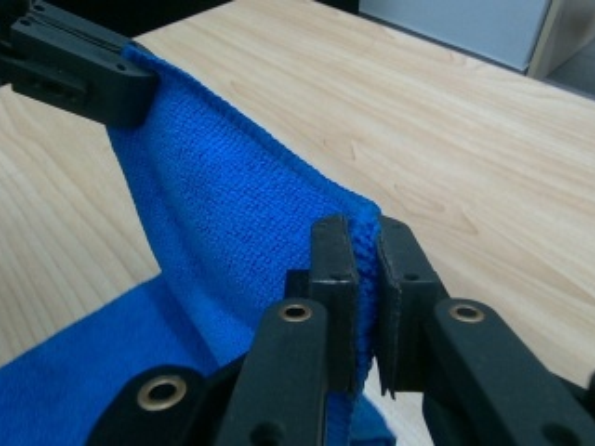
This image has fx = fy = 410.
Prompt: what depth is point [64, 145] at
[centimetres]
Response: 32.7 cm.

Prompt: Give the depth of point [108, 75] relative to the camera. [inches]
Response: 5.0 in.

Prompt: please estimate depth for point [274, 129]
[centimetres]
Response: 31.9 cm.

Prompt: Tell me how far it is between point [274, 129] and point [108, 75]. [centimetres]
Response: 19.8 cm.

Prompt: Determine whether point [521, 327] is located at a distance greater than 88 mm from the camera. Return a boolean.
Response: True

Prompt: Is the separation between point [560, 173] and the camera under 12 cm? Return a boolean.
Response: False

